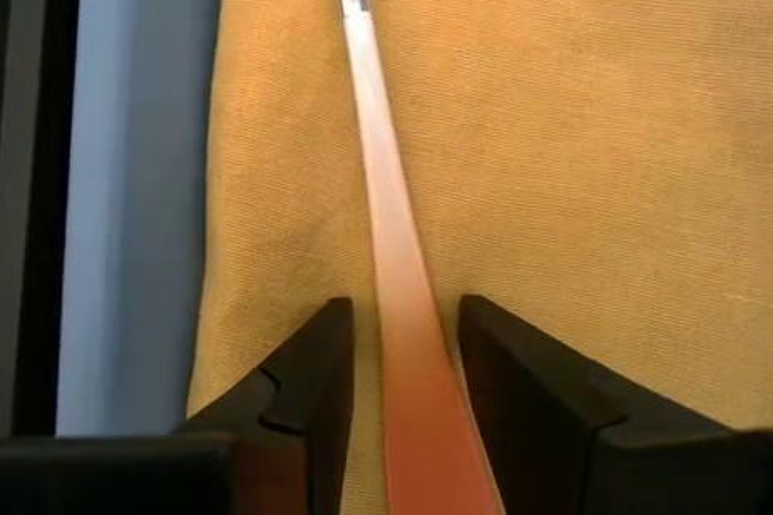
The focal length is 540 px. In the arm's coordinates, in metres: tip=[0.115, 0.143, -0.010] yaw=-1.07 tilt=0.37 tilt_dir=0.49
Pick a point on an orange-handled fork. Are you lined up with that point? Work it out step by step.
Orange-handled fork: at (389, 266)
Spot straight below the gripper: (400, 314)
Gap right in the picture ≈ -0.004 m
Gap up in the picture ≈ 0.010 m
Picture right, in the arm's axes = (cos(yaw), sin(yaw)) = (cos(-1.07), sin(-1.07)) = (0.480, -0.877)
Picture up, in the arm's axes = (-sin(yaw), cos(yaw)) = (0.877, 0.480)
Move = gap right · picture right + gap up · picture up = -0.004 · (0.480, -0.877) + 0.010 · (0.877, 0.480) = (0.007, 0.008) m
Goal = tip + move = (0.115, 0.143) + (0.007, 0.008) = (0.122, 0.151) m
Distance to move = √(0.007² + 0.008²) = 0.011 m
Lined up (within 0.02 m)? 0.011 < 0.02, so yes
